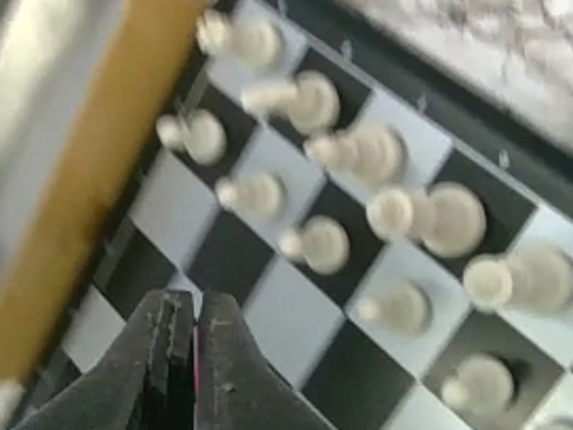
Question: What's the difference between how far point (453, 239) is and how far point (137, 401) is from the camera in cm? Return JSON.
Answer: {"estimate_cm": 16.4}

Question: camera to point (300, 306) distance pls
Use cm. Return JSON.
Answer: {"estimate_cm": 29.9}

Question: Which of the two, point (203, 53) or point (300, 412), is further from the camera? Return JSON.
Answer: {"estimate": "point (203, 53)"}

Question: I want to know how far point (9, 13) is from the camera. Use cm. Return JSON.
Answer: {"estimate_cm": 41.1}

